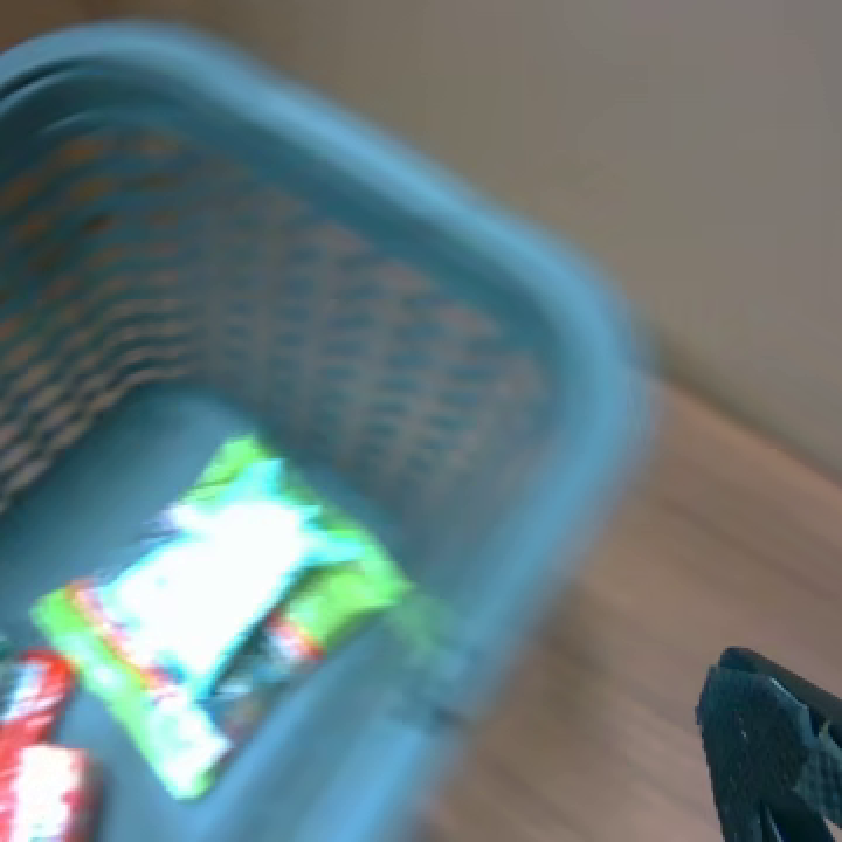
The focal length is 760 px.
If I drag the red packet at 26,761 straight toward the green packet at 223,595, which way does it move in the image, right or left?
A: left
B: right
B: right
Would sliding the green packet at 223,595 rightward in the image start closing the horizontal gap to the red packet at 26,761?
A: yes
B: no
B: no
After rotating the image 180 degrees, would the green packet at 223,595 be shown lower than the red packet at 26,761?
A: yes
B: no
A: yes
